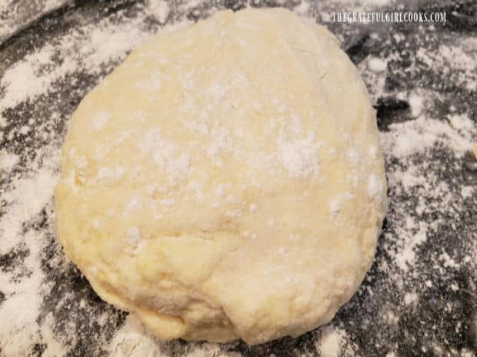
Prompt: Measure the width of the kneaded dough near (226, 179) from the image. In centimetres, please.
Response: 18.2cm

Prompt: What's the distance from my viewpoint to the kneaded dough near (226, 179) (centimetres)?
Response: 36.7cm

